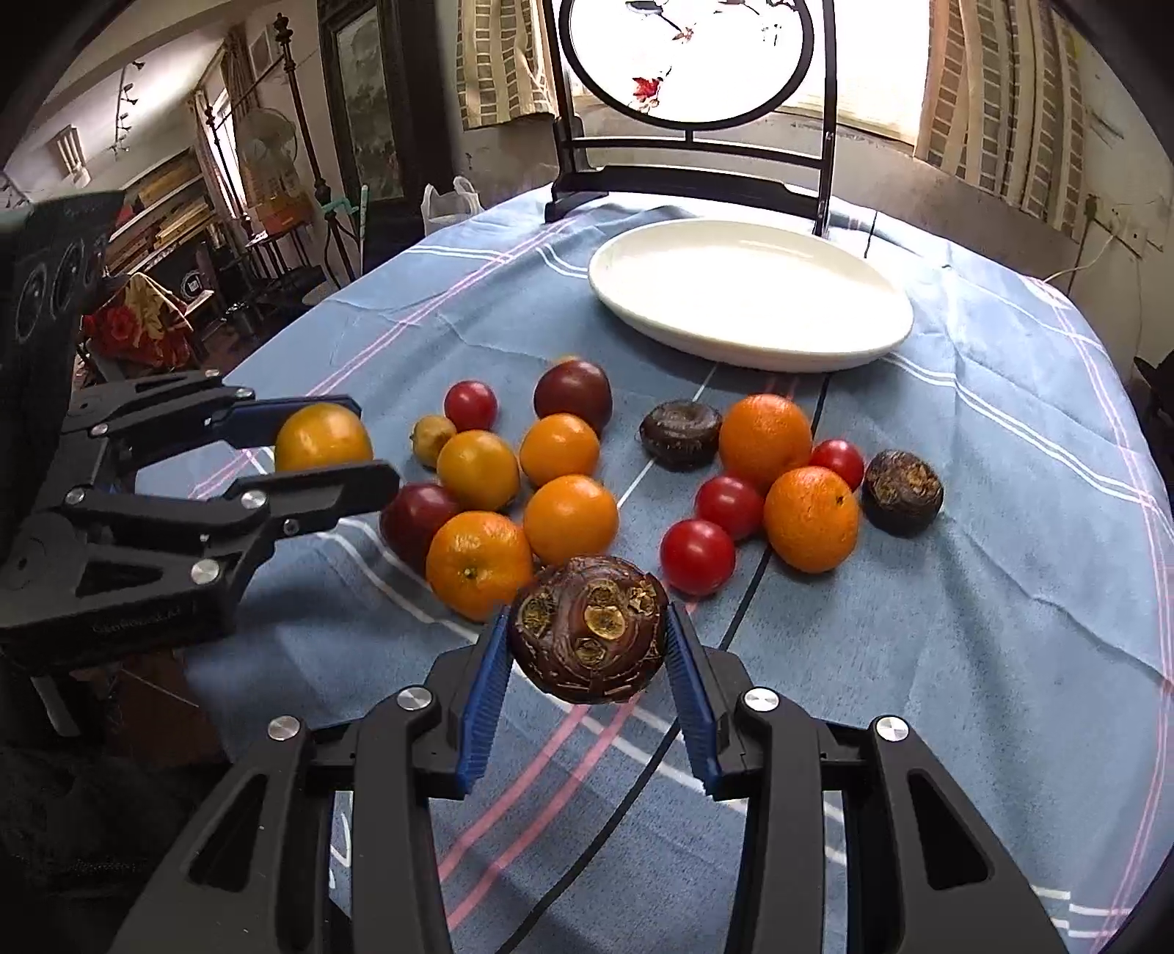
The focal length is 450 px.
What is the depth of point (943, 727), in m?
0.123
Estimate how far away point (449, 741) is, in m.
0.070
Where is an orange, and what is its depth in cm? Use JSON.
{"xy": [813, 511], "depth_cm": 16.2}
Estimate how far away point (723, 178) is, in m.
0.431
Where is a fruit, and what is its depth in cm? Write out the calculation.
Location: (478, 558)
Edge pixels: (442, 600), (514, 522)
Size in pixels = sqrt((514 - 442)**2 + (600 - 522)**2) = 106 px
Actual size ~ 4.2 cm
Depth = focal length * actual size / size in pixels = 450 * 4.2 / 106 = 17.8 cm
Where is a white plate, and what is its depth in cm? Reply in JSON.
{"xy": [735, 293], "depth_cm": 32.6}
